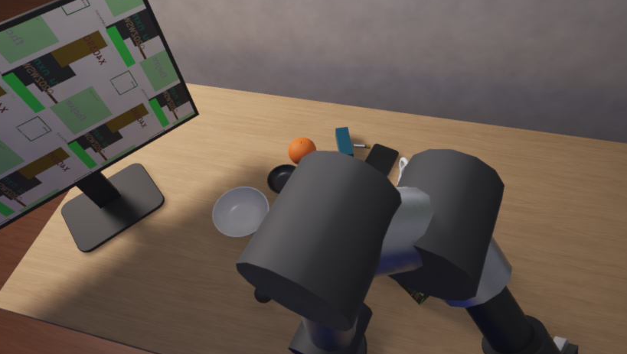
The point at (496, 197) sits 34.6 centimeters from the camera.
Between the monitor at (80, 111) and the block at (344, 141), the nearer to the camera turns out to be the monitor.
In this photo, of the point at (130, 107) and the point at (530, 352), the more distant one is the point at (130, 107).
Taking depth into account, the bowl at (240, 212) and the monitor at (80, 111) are 39.2 centimeters apart.
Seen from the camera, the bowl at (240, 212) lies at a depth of 91.8 centimeters.
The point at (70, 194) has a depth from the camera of 98.2 centimeters.
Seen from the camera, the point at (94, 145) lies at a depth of 80.6 centimeters.
